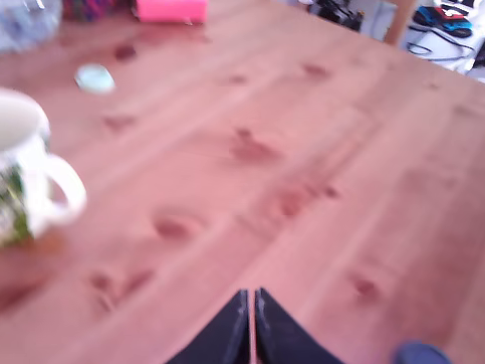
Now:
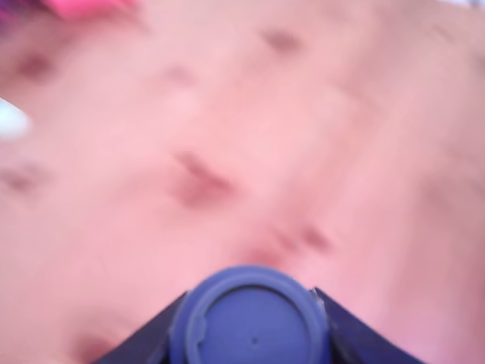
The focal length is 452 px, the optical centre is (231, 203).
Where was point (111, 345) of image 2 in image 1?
[188, 231]
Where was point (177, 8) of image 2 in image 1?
[233, 32]
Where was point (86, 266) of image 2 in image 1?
[165, 181]
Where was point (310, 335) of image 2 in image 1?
moved
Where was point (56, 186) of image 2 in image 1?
[141, 129]
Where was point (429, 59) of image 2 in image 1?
[421, 101]
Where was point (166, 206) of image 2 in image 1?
[223, 155]
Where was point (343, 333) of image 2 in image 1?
on the gripper
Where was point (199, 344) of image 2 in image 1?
moved
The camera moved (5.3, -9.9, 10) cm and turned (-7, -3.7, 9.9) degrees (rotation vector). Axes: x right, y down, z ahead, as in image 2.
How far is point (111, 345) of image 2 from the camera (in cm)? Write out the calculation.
Match in image 1: (188, 231)
Lens distortion: small
Corrected for the turn = (188, 231) rotated by (7, 3.7, -9.9) degrees = (218, 180)
Parallax in y = 180 - 345 = -165 px
Pixels from centre = 180 - 203 = -23 px
Depth = (focal length · move down - pixels from centre · move ahead) / parallax = (452 · (-9.9) - (-23) · 10) / (-165) = (-4474.8 - (-230)) / (-165) = -4244.8 / (-165) = 25.7 cm
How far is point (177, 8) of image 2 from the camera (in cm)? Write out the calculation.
Match in image 1: (233, 32)
Lens distortion: small
Corrected for the turn = (233, 32) rotated by (7, 3.7, -9.9) degrees = (227, -35)
Parallax in x = 227 - 177 = 50 px
Pixels from centre = 227 - 231 = -4 px
Depth = (focal length · move right - pixels from centre · move ahead) / parallax = (452 · 5.3 - (-4) · 10) / 50 = (2395.6 - (-40)) / 50 = 2435.6 / 50 = 48.7 cm
